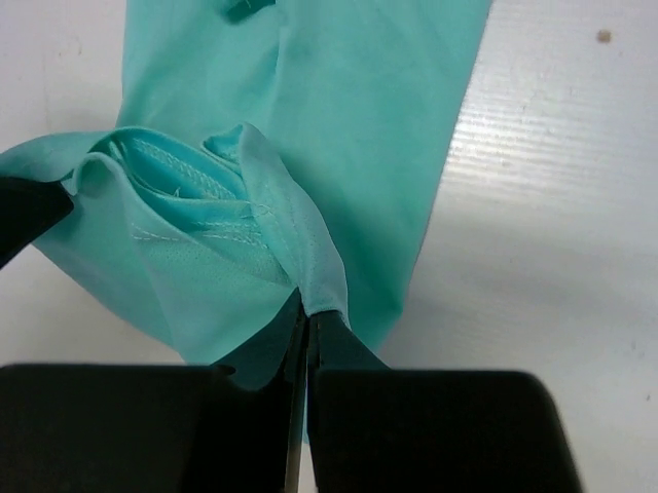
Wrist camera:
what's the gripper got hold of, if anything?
it looks to be pinching a fold of the teal fabric.
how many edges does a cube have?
a cube has 12 edges.
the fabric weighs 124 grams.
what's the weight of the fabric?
124 grams
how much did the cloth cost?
the photo can't tell me what it cost.
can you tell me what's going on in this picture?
a black gripper is over a rumpled teal piece of fabric with stitched seams, lying on a pale, slightly shiny surface.
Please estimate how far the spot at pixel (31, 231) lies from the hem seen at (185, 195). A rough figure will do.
~0.07 m
